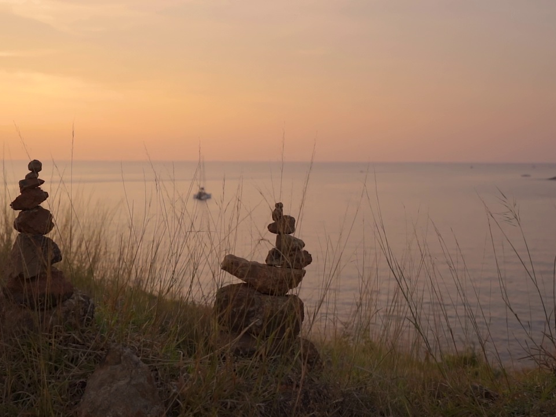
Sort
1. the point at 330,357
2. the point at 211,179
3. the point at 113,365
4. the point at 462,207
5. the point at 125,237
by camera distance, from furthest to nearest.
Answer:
the point at 211,179 > the point at 462,207 > the point at 125,237 > the point at 330,357 > the point at 113,365

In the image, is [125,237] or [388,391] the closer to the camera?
[388,391]

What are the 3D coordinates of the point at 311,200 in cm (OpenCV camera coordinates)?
(186, -43, 3026)

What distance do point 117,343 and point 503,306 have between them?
295 inches

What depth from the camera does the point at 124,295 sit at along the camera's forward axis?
14.4ft

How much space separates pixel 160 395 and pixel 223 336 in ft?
2.65

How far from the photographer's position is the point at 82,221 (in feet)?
29.6

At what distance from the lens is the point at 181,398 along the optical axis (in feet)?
9.97

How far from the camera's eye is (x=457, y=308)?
9.25m

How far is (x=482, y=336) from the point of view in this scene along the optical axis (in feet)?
25.5

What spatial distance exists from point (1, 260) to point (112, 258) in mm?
2729

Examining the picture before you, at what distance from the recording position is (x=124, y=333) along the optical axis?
11.6 ft

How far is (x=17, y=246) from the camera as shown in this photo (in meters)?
3.30

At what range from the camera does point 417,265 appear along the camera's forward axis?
1094 centimetres

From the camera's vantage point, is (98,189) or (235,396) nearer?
(235,396)

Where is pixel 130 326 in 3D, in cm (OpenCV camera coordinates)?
(-95, 77, 360)

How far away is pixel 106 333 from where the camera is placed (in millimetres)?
3432

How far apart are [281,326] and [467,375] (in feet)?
4.53

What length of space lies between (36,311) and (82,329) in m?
0.30

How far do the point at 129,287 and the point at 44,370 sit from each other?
1224 mm

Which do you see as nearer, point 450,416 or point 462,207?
point 450,416

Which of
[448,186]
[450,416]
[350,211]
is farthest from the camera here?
[448,186]

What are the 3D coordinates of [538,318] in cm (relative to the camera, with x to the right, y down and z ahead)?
(425, 180, 895)
